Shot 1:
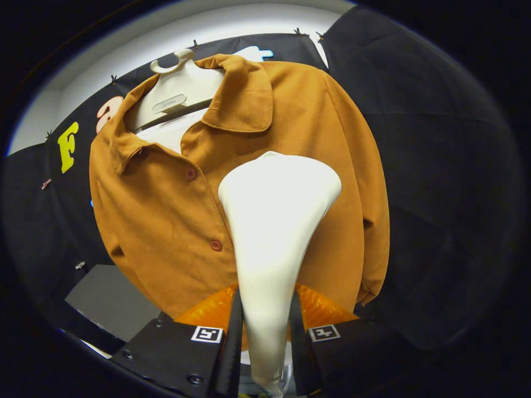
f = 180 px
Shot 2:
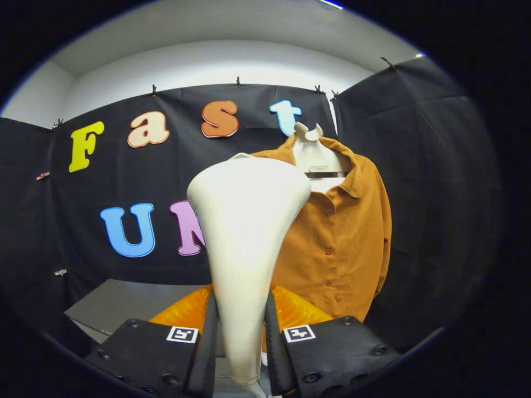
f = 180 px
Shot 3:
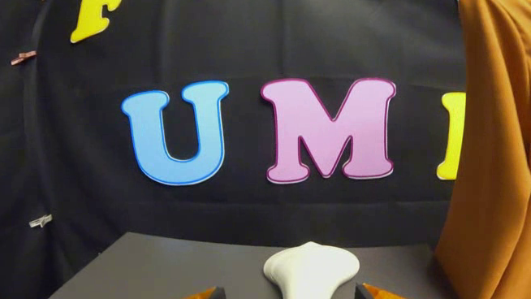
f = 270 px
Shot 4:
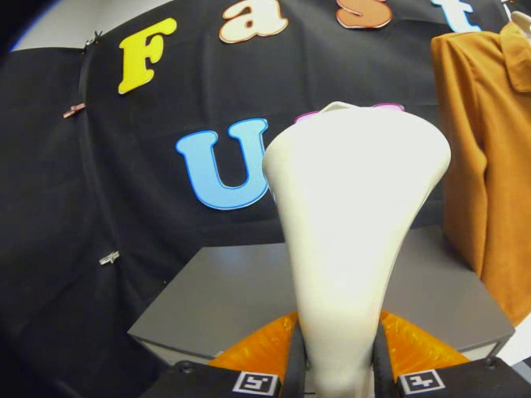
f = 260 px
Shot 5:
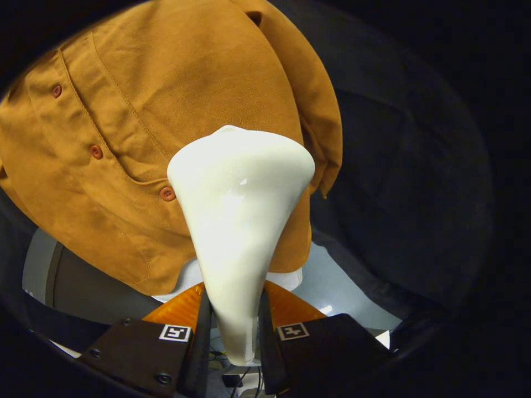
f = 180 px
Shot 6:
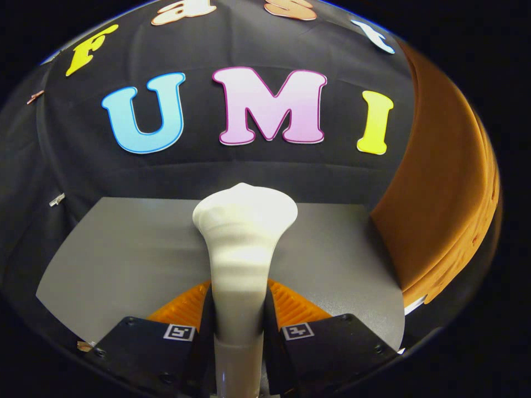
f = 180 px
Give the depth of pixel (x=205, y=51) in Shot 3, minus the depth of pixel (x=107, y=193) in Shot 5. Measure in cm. 55.9 centimetres
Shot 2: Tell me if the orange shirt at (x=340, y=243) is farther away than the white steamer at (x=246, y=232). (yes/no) yes
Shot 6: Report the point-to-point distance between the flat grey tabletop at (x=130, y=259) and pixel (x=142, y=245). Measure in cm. 3.2 centimetres
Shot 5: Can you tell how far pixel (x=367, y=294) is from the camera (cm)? 73.5 centimetres
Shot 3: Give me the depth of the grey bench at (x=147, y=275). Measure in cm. 31.6 centimetres
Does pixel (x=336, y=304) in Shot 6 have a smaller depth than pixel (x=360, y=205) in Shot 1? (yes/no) yes
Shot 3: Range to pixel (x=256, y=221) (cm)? 76.0 centimetres
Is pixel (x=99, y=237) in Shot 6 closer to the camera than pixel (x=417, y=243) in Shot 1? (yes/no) yes
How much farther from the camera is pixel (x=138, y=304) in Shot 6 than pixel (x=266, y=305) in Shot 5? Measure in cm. 3.9 centimetres
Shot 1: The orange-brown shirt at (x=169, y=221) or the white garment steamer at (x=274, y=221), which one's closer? the white garment steamer
